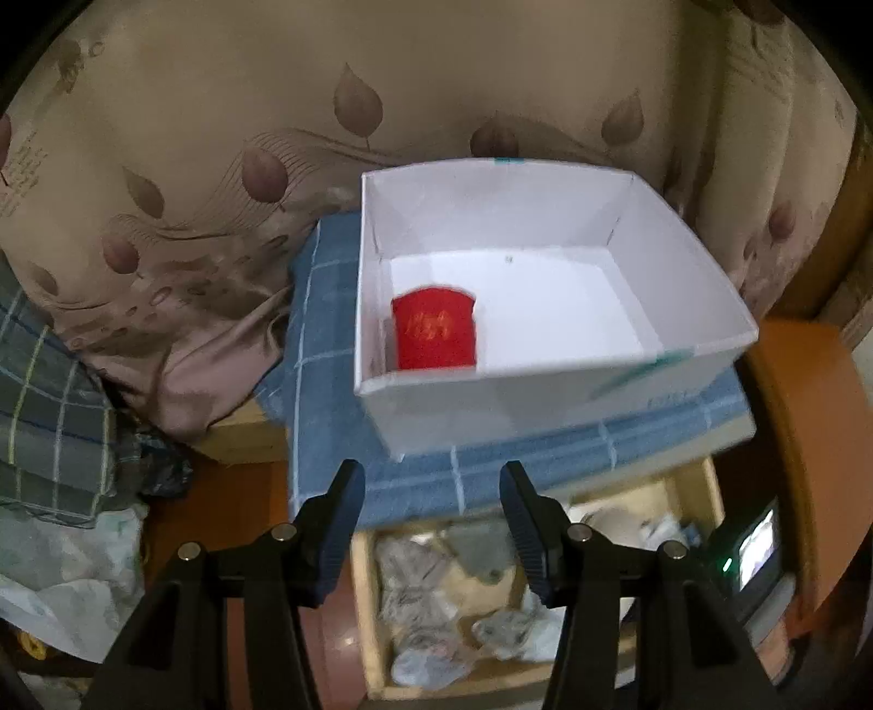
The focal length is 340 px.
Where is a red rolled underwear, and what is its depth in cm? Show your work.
Pixel: (434, 331)
Edge pixels: (393, 330), (474, 325)
Apparent size = √((474 - 393)² + (330 - 325)²) = 81 px
Physical size ≈ 6.3 cm
Distance = focal length × physical size / apparent size = 340 × 6.3 / 81 = 26.4 cm
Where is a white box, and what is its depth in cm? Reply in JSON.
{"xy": [557, 383], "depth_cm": 17.5}
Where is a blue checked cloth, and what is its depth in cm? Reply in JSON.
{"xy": [322, 394], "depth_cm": 28.3}
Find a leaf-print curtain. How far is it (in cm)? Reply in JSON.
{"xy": [219, 164], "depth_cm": 27.0}
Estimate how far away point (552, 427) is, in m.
0.243
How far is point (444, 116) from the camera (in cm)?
27.5
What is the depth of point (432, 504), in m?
0.231
